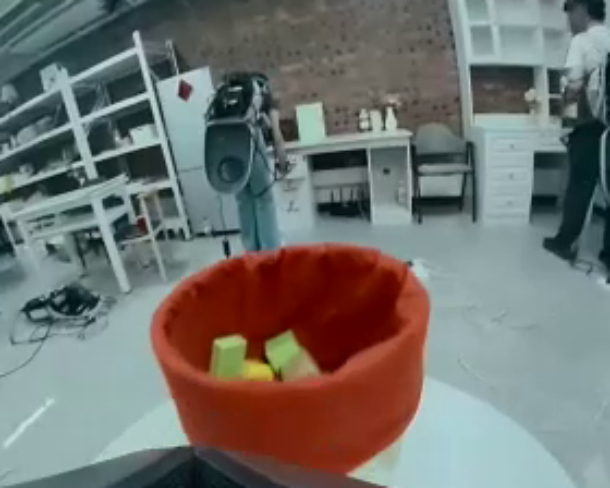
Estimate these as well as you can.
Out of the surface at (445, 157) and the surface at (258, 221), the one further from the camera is the surface at (445, 157).
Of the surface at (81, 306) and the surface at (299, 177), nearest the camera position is the surface at (81, 306).
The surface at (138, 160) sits 3.22 m from the camera.
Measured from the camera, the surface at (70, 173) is 2.90 m away.
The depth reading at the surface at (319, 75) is 2.91 m.
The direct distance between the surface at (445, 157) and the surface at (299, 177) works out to 1.27 m.
